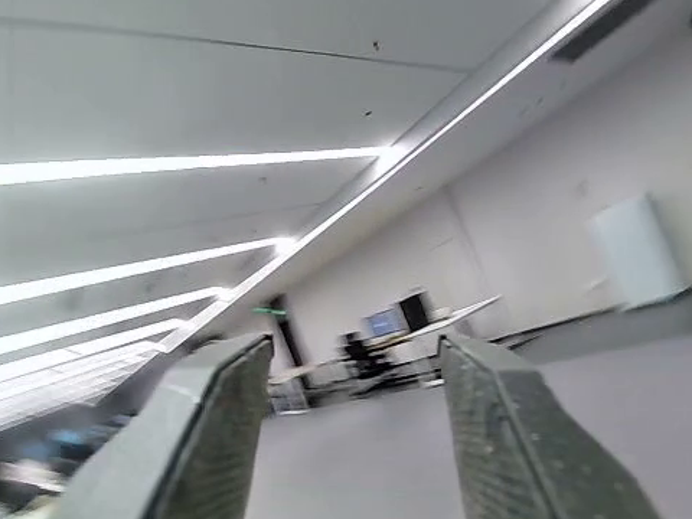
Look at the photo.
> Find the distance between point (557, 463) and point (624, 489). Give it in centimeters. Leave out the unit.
0.9
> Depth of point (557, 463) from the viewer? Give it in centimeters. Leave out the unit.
5.6
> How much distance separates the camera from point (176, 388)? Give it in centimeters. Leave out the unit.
6.7
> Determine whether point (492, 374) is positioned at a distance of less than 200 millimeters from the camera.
Yes
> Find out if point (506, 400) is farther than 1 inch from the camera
Yes
